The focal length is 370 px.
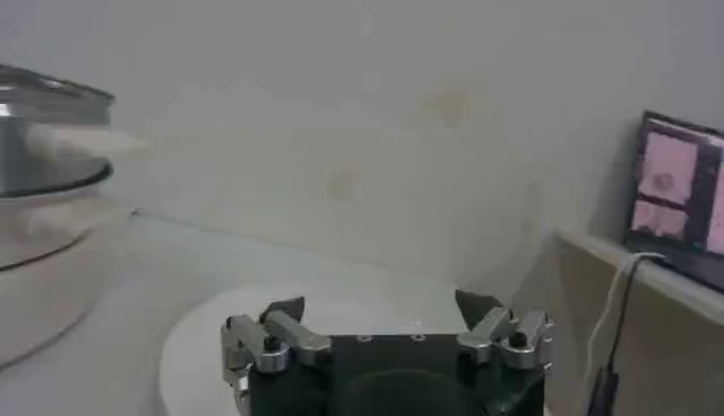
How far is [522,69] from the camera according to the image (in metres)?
0.669

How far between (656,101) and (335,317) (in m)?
0.736

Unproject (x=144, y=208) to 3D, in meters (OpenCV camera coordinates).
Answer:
(-0.402, -0.009, 0.667)

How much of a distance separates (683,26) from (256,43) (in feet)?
2.563

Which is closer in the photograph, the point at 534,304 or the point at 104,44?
the point at 104,44

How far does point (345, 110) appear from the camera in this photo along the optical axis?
65.8cm

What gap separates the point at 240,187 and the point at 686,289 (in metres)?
0.694

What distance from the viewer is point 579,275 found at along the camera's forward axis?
0.758 meters

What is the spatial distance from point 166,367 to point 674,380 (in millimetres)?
640

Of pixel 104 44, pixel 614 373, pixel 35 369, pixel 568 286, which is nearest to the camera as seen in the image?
pixel 35 369

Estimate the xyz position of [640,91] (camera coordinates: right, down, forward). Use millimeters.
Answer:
(530, -235, 699)

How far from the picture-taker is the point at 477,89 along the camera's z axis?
0.670m

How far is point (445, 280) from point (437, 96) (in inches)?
13.93

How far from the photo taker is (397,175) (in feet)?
2.272

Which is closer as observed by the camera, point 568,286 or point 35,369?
point 35,369

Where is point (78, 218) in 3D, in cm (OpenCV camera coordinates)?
(-22.3, 0.4, 28.5)

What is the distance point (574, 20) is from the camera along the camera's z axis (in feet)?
2.157

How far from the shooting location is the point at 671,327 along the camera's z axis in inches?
20.09

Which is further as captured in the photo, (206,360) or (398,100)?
(398,100)

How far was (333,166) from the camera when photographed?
67.8cm

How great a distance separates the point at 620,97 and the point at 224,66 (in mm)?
734

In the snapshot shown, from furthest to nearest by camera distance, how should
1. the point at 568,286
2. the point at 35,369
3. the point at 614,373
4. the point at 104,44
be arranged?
the point at 568,286 → the point at 104,44 → the point at 614,373 → the point at 35,369

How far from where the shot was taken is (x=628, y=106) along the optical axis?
0.704 metres
